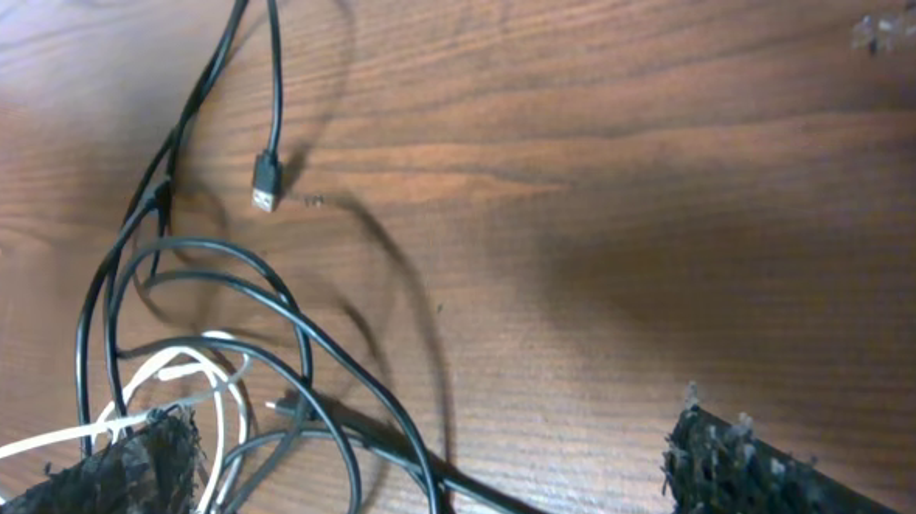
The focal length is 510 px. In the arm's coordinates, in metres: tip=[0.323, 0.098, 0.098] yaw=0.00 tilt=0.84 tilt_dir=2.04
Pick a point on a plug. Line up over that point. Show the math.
Plug: at (266, 179)
Where the gripper would land: (550, 449)
Error right in the picture: about -0.141 m
Error up in the picture: about 0.137 m
Picture right, in the arm's axes = (cos(yaw), sin(yaw)) = (cos(0.00), sin(0.00)) = (1.000, 0.000)
Picture up, in the arm's axes = (-sin(yaw), cos(yaw)) = (0.000, 1.000)
Move = error right * picture right + error up * picture up = -0.141 * (1.000, 0.000) + 0.137 * (0.000, 1.000) = (-0.141, 0.137) m
New position = tip + move = (0.323, 0.098) + (-0.141, 0.137) = (0.182, 0.235) m
Length of the move = sqrt((-0.141)^2 + 0.137^2) = 0.197 m
Lined up already (within 0.02 m)? 0.197 >= 0.02, so no
